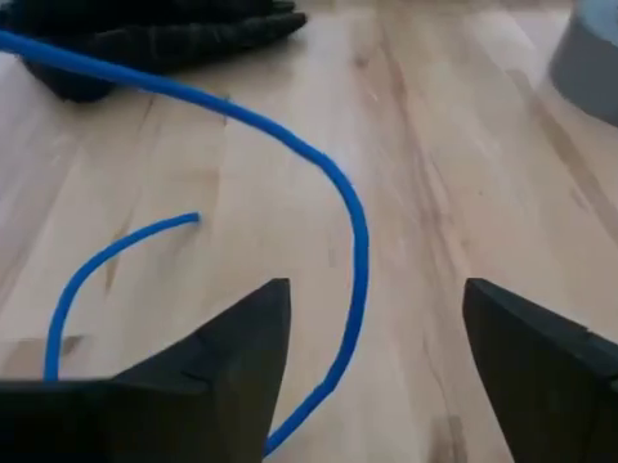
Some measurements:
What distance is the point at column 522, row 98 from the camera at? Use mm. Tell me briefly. About 307 mm from the camera.
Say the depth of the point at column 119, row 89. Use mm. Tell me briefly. Depth: 311 mm.
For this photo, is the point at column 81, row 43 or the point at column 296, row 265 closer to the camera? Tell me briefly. Pretty sure it's the point at column 296, row 265.
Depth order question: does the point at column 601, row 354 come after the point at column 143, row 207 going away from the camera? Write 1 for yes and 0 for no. 0
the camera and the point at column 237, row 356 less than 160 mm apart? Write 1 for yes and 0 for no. 1
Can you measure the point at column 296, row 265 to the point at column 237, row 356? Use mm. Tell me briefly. Roughly 145 mm.
